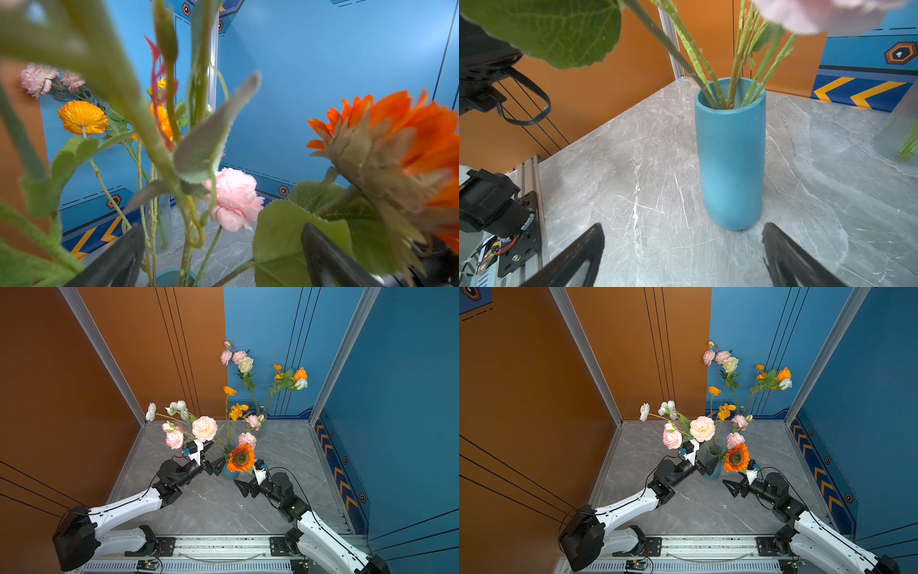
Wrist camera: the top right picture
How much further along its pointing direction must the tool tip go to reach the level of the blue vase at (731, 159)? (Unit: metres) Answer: 0.082 metres.
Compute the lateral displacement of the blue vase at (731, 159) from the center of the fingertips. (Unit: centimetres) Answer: 5.3 centimetres to the right.
